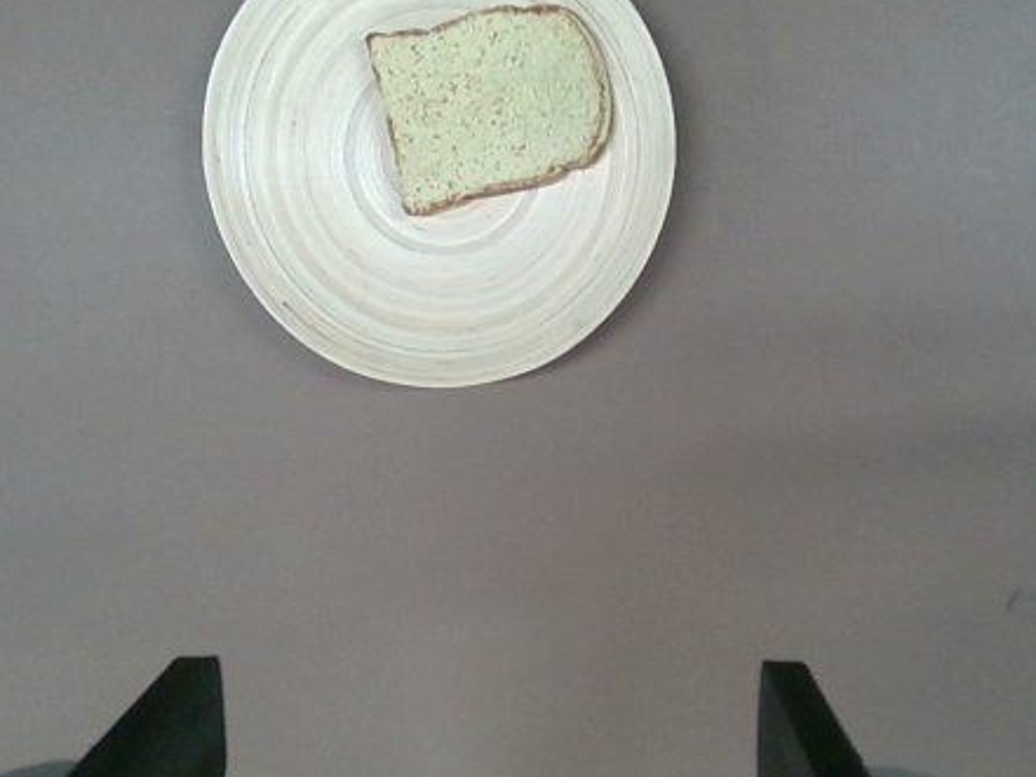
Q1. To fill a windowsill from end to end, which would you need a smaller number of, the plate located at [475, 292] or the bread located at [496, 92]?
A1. the plate

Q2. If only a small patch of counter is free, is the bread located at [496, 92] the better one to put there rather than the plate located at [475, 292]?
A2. yes

